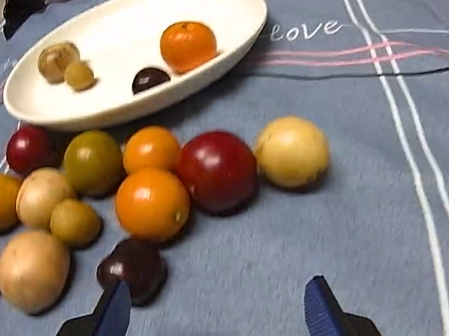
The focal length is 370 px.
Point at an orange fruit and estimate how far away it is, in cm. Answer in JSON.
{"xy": [152, 202], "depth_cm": 17.4}
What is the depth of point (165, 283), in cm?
17.4
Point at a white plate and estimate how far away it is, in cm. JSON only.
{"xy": [116, 35], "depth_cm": 37.5}
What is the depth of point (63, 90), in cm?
32.1
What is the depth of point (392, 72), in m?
0.239
